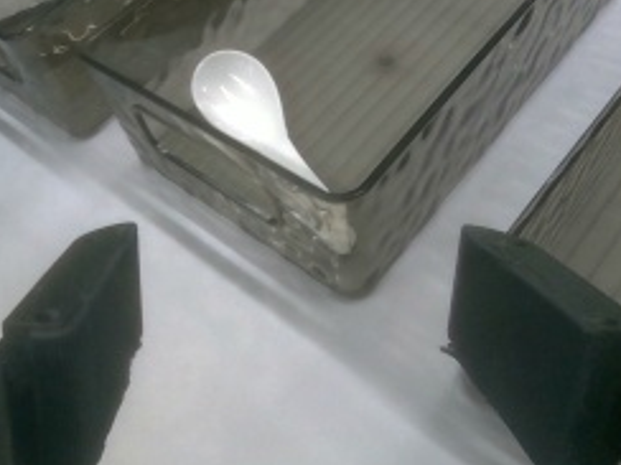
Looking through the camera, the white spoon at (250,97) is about 11.3 inches away.
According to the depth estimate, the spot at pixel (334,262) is 8.5 inches from the camera.
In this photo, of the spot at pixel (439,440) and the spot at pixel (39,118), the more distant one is the spot at pixel (39,118).
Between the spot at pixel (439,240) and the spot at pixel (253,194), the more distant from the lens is the spot at pixel (439,240).
